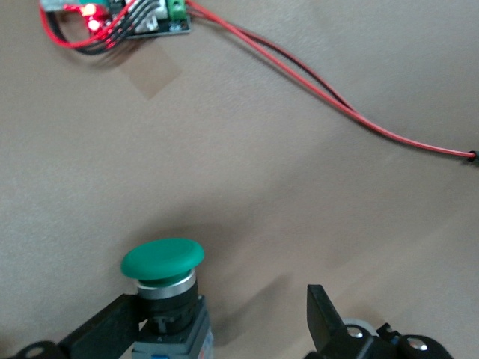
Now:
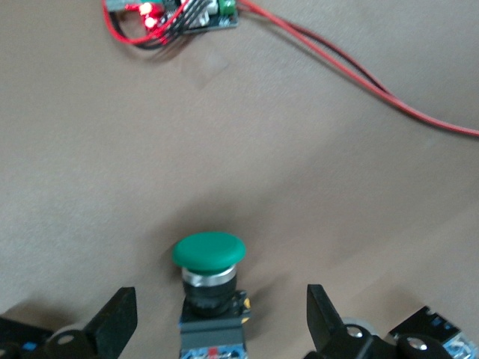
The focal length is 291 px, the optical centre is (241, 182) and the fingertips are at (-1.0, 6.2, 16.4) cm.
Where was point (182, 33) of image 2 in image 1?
[129, 37]
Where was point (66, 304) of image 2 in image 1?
out of view
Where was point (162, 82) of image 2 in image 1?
[108, 89]
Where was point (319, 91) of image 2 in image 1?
[278, 103]
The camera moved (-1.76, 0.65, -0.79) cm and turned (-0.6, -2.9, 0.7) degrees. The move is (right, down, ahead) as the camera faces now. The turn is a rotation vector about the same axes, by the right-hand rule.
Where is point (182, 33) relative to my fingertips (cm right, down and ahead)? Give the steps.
Same point in image 1: (129, 37)
Lens distortion: small
With the camera's turn undone = (129, 37) rotated by (0.6, 2.9, -0.7) degrees = (143, 37)
Disparity in x = 143 - 182 = -39 px
Pixels from centre = 143 - 241 = -98 px
Depth = (focal length * move right - pixels from centre * move ahead) / disparity = (291 * (-1.76) - (-98) * (-0.79)) / (-39) = (-512.16 - 77.42) / (-39) = -589.58 / (-39) = 15.1 cm
Right of the camera = (x - centre x) * depth / focal length = (182 - 241) * 15.1 / 291 = -3.1 cm
Down from the camera = (y - centre y) * depth / focal length = (33 - 182) * 15.1 / 291 = -7.7 cm
Offset = (right, down, depth) - fingertips = (-3.1, -7.7, 15.1) - (-1.0, 6.2, 16.4) = (-2.1, -13.9, -1.3) cm
Between the fingers? no
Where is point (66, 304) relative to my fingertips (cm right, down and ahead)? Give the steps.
Same point in image 1: out of view, so can't triangulate
Depth ~ 16.9 cm
Right of the camera ~ -10.3 cm
Down from the camera ~ 7.2 cm
Offset = (right, down, depth) - fingertips = (-10.3, 7.2, 16.9) - (-1.0, 6.2, 16.4) = (-9.3, 1.0, 0.5) cm
Between the fingers? no
